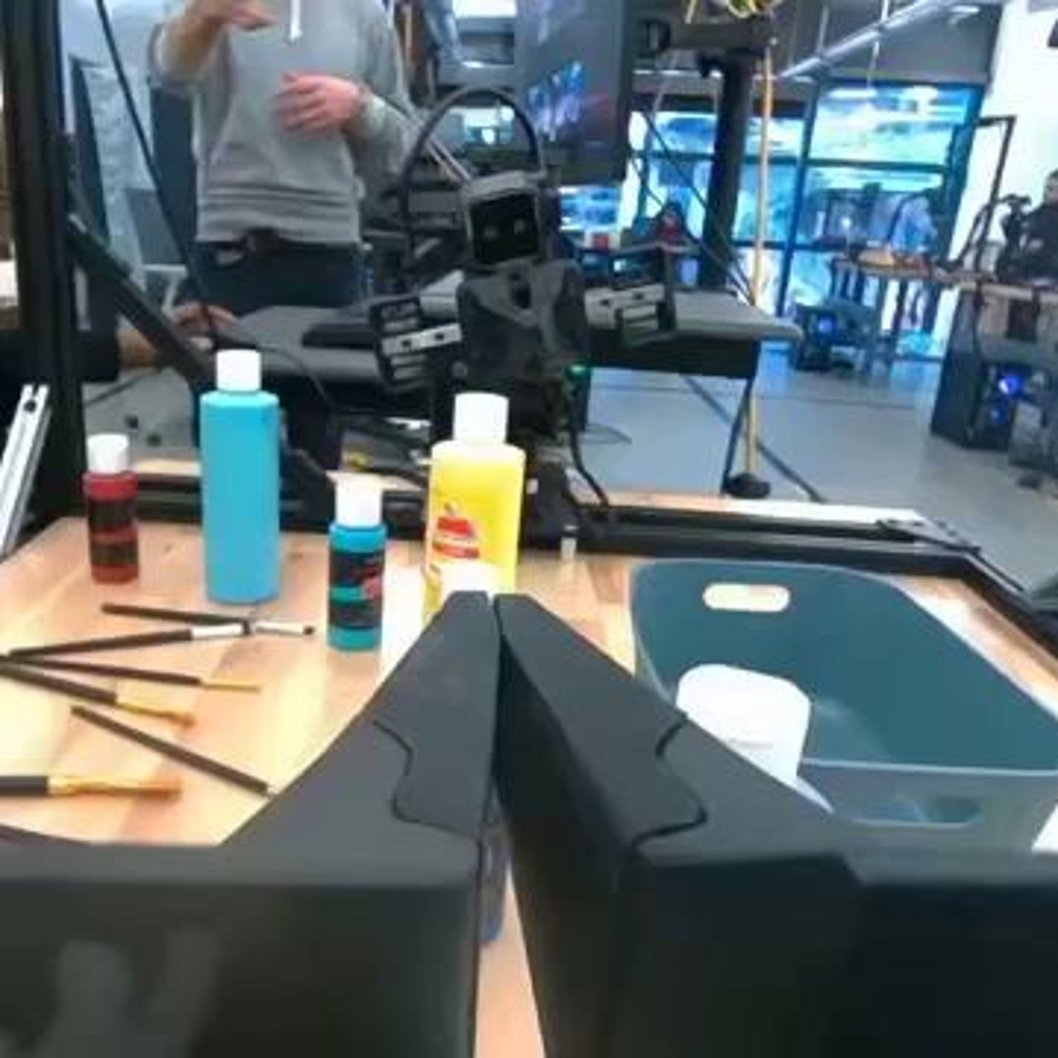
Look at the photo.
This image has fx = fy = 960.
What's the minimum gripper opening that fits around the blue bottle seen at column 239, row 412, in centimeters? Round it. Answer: 5 cm
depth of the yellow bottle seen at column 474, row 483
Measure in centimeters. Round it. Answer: 49 cm
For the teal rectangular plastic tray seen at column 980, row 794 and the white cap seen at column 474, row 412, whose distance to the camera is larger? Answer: the white cap
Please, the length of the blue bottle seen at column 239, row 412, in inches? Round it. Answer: 6 in
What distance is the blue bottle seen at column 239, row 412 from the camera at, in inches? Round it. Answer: 23 in
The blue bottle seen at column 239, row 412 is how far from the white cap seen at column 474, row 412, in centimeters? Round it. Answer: 17 cm
